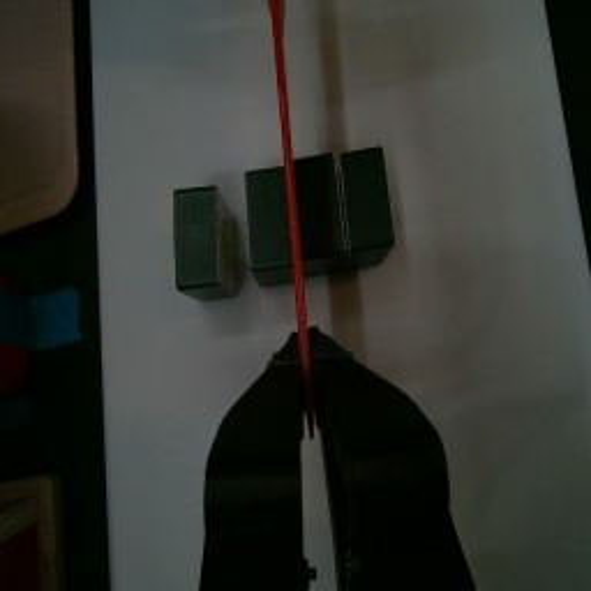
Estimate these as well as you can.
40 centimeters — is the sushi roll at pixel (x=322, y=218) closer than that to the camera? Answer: yes
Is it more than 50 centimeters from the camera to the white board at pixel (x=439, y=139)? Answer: no
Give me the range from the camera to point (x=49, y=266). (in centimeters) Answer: 20.3 centimeters
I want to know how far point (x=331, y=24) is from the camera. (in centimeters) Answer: 20.2 centimeters
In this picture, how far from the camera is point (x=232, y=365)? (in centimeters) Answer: 19.4 centimeters
